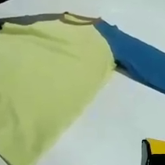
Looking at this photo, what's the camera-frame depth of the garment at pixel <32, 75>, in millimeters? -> approx. 300 mm
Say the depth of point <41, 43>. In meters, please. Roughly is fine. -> approx. 0.38 m
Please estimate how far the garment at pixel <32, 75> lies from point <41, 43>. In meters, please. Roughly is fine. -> approx. 0.12 m
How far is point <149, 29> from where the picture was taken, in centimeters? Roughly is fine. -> approx. 44 cm
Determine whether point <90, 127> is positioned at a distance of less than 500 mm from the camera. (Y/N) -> Y
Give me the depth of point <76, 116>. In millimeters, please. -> approx. 240 mm
